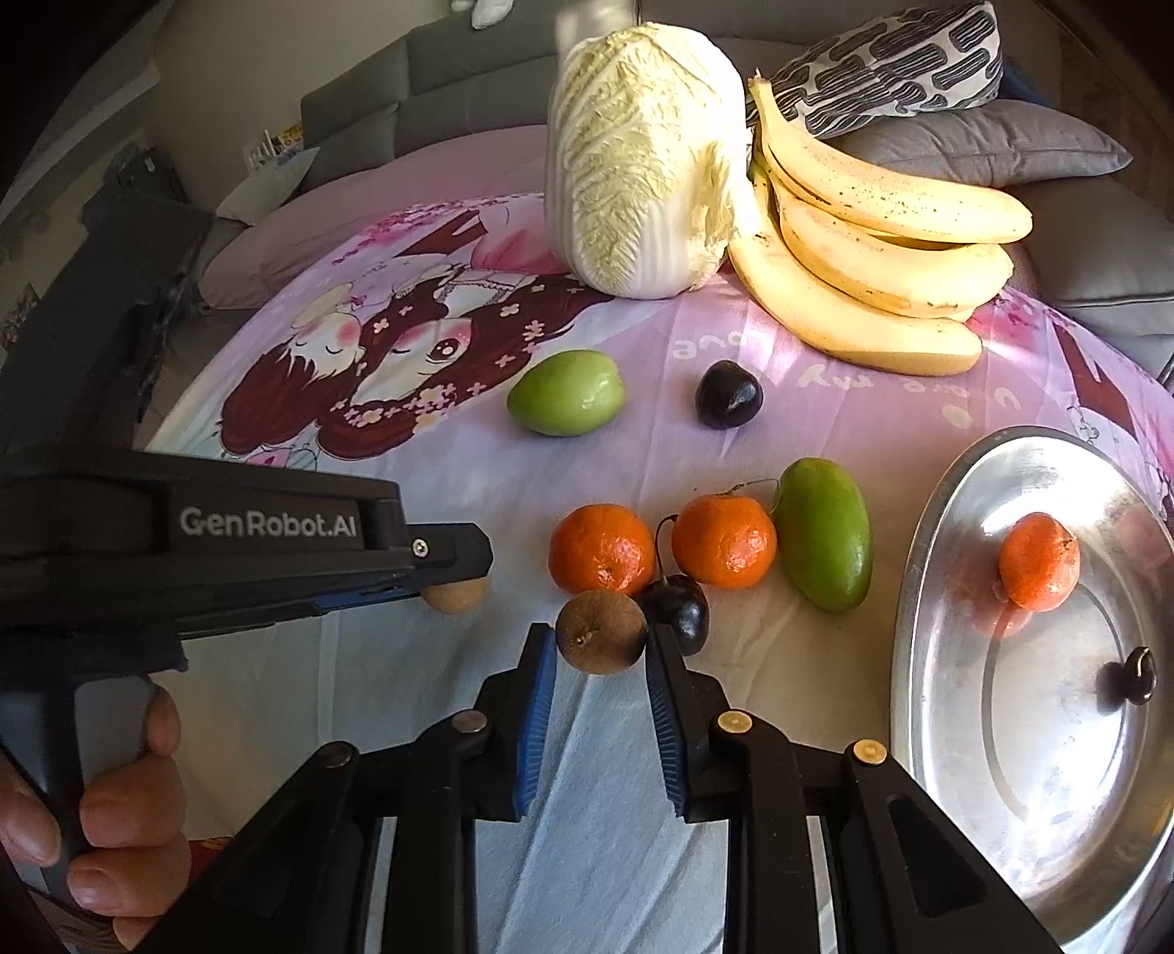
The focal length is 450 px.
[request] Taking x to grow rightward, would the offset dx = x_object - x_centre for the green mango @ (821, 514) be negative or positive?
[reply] positive
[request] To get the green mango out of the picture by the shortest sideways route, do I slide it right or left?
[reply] right
